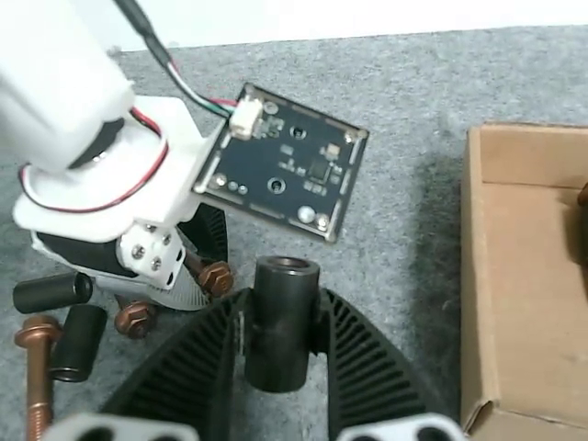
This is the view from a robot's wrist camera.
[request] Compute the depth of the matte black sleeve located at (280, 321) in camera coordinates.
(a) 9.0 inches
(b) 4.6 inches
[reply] b
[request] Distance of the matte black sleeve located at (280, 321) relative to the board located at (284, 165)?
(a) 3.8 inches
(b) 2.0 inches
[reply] b
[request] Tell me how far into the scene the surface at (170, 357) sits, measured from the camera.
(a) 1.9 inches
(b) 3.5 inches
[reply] b
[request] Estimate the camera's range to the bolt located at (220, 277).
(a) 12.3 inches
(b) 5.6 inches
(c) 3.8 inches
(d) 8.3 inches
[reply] d
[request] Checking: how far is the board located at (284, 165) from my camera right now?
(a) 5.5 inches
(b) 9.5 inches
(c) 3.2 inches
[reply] a
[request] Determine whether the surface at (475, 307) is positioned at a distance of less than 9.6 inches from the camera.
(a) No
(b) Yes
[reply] b
